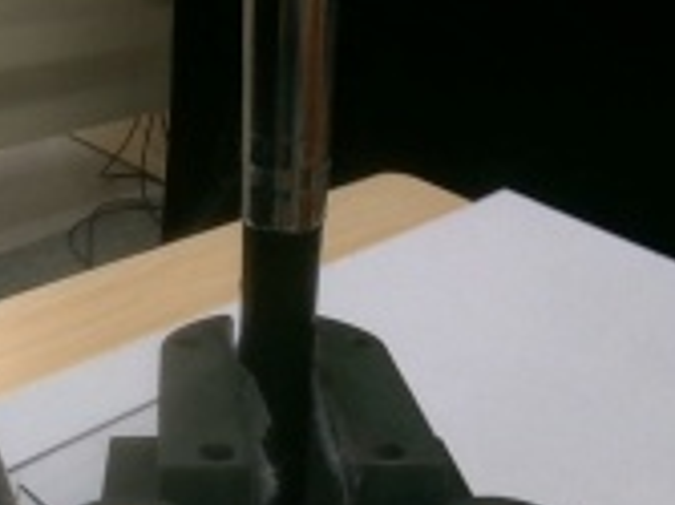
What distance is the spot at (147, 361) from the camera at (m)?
0.440 m, roughly.
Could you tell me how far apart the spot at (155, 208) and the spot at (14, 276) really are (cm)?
roughly 47.2 cm
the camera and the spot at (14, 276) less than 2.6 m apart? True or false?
true
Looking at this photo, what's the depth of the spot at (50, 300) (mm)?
The camera is 509 mm from the spot at (50, 300).
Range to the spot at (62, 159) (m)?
Its depth is about 2.222 m.
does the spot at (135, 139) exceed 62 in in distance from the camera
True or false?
true
